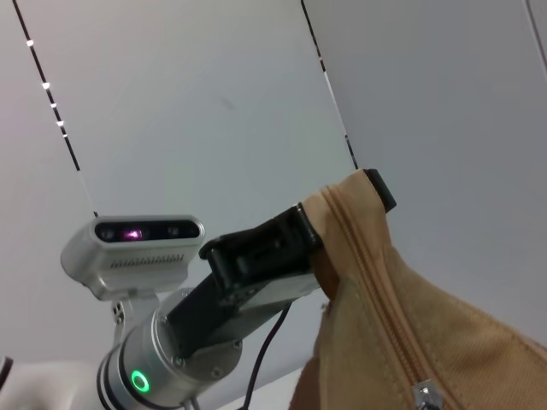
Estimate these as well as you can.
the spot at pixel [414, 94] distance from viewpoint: 669 millimeters
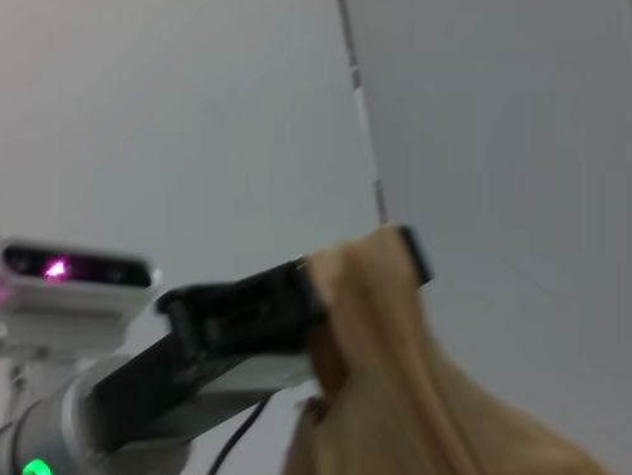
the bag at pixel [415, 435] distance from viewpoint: 209 millimeters
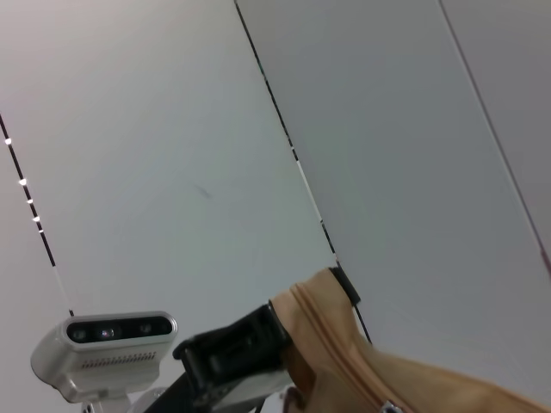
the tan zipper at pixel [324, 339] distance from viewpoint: 212 millimeters
